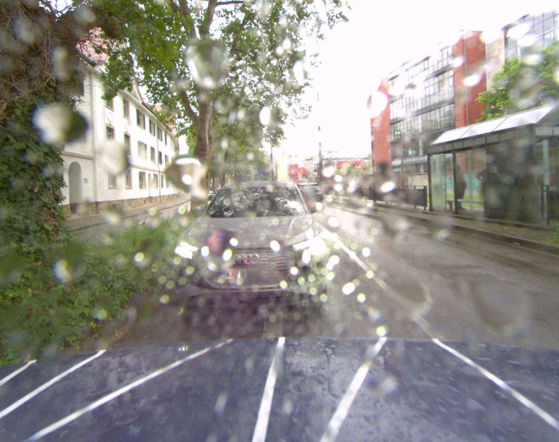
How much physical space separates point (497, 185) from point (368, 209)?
26.3ft

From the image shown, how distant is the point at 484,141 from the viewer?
8787 mm

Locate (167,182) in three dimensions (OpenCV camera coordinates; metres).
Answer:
(-15.17, -5.23, 40.20)

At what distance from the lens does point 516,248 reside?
6.82 metres

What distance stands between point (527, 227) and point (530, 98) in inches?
880

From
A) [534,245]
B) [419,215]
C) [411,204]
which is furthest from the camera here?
[411,204]

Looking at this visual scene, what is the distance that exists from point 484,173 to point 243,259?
9.14 m

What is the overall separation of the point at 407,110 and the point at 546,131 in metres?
37.6

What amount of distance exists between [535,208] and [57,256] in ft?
32.7

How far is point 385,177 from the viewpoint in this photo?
34.4 meters

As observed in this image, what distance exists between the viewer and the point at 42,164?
334 cm

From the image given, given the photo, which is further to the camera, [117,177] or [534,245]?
[117,177]

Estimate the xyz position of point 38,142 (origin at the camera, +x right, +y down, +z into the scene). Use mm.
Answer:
(-2722, -895, 3328)

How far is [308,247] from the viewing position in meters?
3.45

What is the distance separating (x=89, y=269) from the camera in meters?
3.78

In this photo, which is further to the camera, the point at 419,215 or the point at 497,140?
the point at 419,215

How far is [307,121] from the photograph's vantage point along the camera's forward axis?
17.9m

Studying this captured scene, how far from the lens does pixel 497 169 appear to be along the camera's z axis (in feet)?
27.8

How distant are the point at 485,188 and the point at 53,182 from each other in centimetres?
1069

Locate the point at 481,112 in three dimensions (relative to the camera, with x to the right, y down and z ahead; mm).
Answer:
(22583, -12132, 32057)

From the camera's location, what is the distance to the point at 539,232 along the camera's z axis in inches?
292

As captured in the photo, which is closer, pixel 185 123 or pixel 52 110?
pixel 52 110

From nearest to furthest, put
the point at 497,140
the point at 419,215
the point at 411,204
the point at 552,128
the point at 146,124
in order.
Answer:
the point at 552,128, the point at 497,140, the point at 419,215, the point at 411,204, the point at 146,124
